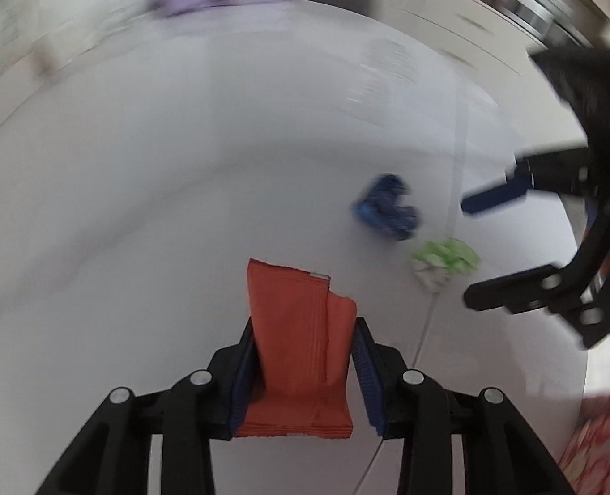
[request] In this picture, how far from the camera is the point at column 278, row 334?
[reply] Looks like 0.087 m.
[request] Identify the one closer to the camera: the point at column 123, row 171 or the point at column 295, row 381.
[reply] It looks like the point at column 295, row 381 is nearer.
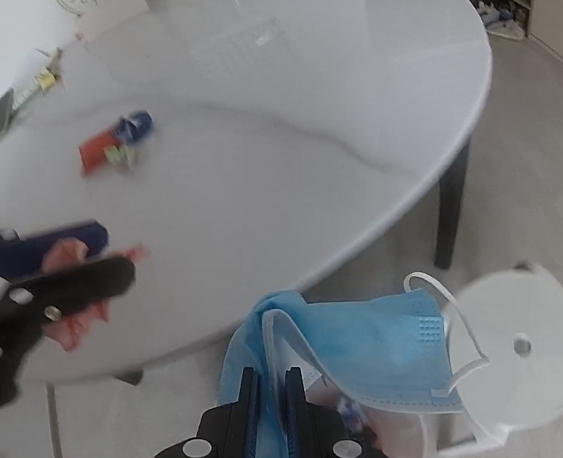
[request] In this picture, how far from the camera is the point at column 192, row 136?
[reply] Looks like 0.419 m.
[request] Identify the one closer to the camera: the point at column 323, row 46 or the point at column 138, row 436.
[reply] It looks like the point at column 323, row 46 is nearer.
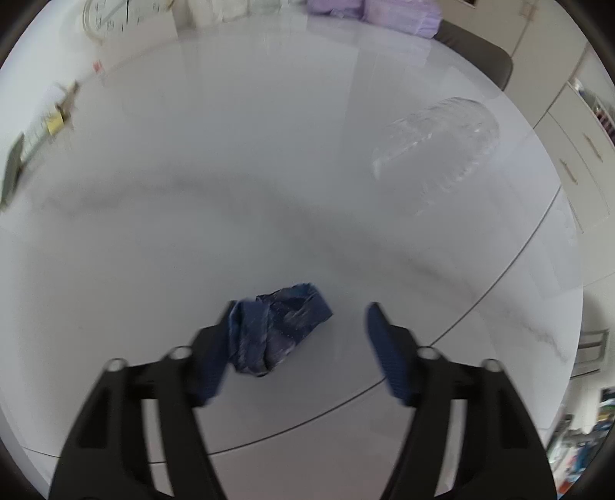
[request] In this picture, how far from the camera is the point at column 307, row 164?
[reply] Looks like 0.159 m.
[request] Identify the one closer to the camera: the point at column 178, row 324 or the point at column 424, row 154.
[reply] It looks like the point at column 178, row 324 is nearer.
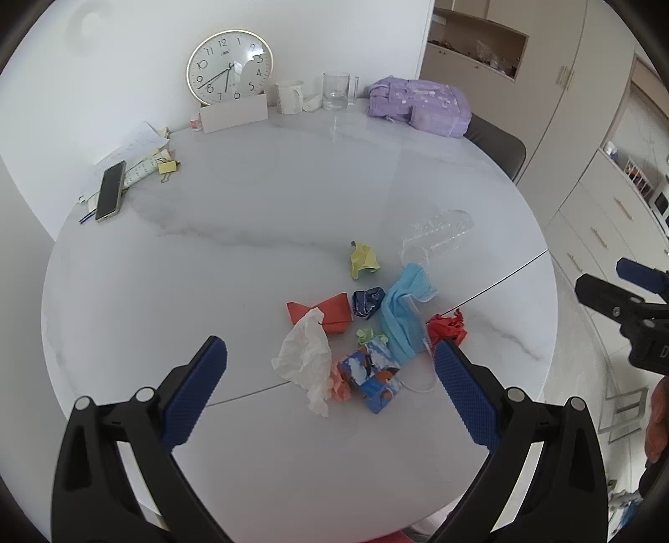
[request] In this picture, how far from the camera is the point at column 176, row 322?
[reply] Looks like 0.308 m.
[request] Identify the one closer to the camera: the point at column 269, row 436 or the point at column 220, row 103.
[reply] It looks like the point at column 269, row 436 is nearer.
